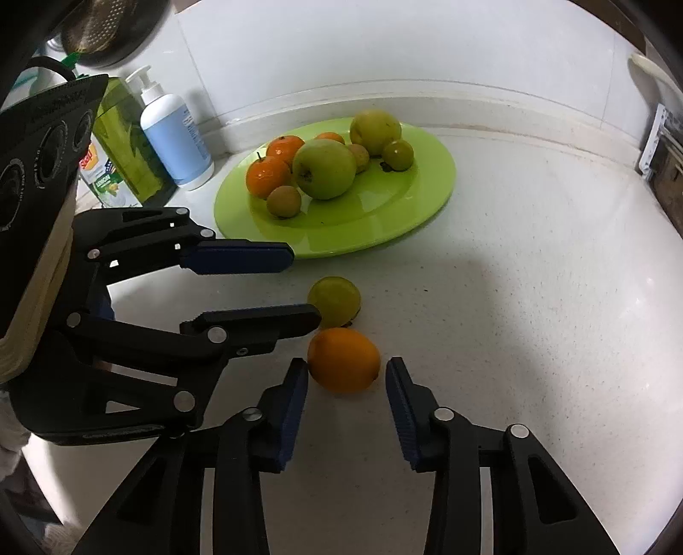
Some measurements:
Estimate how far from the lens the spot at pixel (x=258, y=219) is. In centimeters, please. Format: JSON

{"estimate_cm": 20.4}

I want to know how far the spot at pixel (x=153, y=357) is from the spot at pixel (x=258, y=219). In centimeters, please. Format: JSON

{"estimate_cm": 15.8}

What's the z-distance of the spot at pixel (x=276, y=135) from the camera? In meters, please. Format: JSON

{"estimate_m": 0.300}

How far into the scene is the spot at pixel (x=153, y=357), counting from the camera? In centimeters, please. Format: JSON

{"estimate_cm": 6.9}

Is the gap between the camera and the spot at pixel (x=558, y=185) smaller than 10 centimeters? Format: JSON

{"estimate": false}

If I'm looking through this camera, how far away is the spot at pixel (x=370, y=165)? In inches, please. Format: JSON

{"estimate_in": 9.0}

